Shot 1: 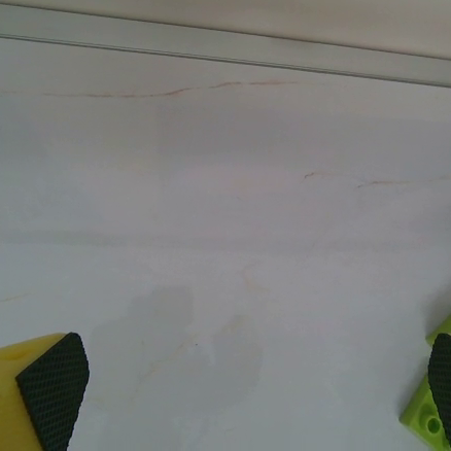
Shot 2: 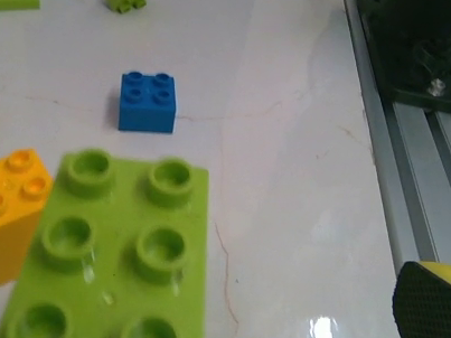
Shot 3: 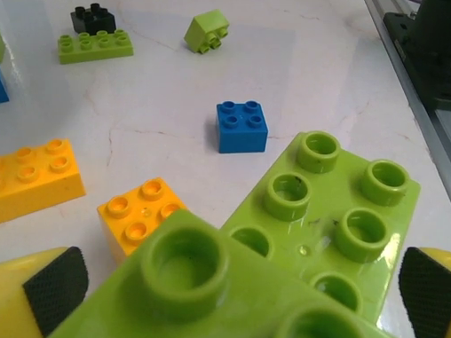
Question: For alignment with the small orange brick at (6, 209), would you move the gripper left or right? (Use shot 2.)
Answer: Left.

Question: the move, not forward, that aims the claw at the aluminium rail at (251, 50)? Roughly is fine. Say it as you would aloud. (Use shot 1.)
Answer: Left zero inches and up two inches.

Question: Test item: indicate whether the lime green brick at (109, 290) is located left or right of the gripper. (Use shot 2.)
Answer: Left.

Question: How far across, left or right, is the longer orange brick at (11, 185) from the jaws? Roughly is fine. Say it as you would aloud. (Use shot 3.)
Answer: Left five inches.

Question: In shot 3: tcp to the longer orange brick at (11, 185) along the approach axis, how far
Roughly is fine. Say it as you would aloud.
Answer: Three inches.

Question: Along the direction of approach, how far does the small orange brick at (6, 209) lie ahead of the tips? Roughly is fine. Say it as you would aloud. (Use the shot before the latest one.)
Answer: Two inches.

